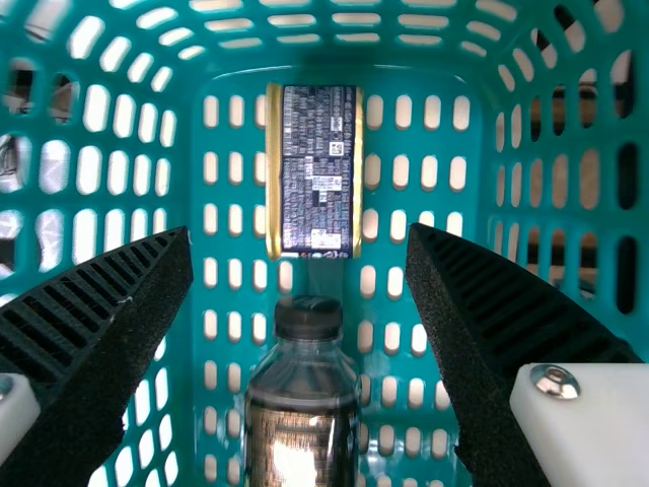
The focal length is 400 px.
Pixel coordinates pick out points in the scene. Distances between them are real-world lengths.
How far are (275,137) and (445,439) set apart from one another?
229 millimetres

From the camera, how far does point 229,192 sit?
0.270m

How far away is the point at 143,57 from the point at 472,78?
0.195 meters

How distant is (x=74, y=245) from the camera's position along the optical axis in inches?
7.45

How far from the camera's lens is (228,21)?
214mm

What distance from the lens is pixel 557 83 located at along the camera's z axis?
6.65 inches

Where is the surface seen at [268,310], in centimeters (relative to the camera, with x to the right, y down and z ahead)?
(-3.9, 5.1, 27.4)

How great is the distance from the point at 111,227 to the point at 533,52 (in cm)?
22.9

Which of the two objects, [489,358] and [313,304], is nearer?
[489,358]

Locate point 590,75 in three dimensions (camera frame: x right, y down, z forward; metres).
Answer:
(0.100, -0.061, 0.147)

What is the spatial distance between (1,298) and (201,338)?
14.0 cm

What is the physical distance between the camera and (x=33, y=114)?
0.542 ft

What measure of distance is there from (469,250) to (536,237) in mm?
93

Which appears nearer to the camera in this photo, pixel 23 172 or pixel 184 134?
pixel 23 172

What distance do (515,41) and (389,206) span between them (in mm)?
113

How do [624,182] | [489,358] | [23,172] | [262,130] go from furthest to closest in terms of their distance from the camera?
1. [262,130]
2. [23,172]
3. [624,182]
4. [489,358]

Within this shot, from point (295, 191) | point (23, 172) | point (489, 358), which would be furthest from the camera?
point (295, 191)

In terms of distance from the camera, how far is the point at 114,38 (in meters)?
0.196

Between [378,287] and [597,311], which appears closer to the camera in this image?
[597,311]

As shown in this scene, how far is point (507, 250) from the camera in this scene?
0.215m

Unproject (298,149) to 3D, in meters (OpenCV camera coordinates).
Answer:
(-0.014, -0.048, 0.217)

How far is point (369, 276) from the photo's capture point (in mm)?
264

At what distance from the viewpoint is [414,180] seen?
255 mm
